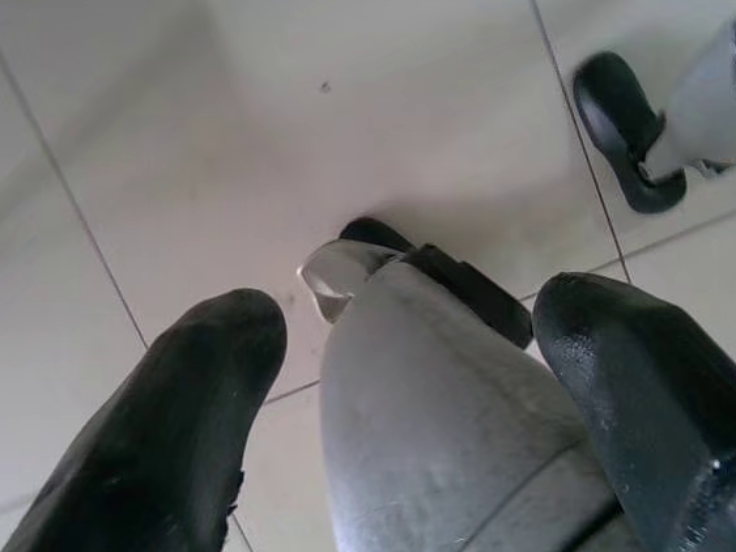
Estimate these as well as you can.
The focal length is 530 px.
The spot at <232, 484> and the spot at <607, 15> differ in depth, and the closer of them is the spot at <232, 484>.
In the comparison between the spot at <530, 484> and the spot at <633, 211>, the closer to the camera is the spot at <530, 484>.
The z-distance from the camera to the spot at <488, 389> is 5.0 inches.
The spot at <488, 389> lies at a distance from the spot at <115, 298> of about 26.1 inches.
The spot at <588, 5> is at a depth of 23.9 inches.
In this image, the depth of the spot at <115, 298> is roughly 27.1 inches.
